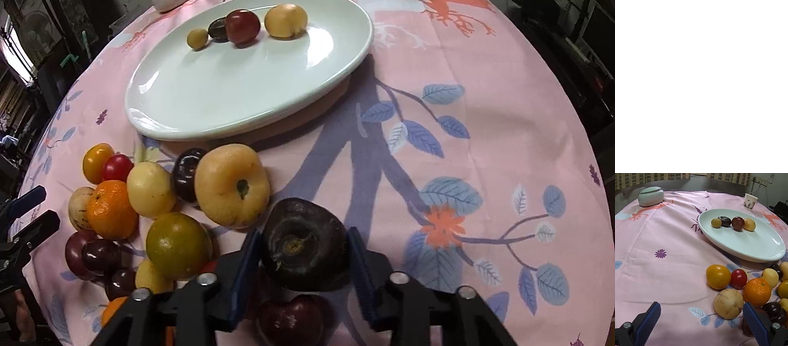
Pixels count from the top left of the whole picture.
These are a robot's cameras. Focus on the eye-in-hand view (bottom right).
Looking at this photo, is the pink flowered cloth at (x=658, y=273) or the white oval plate at (x=746, y=247) farther from where the picture was taken? The white oval plate
Range to the yellow tomato at (x=718, y=276)? Give it in inches. 6 inches
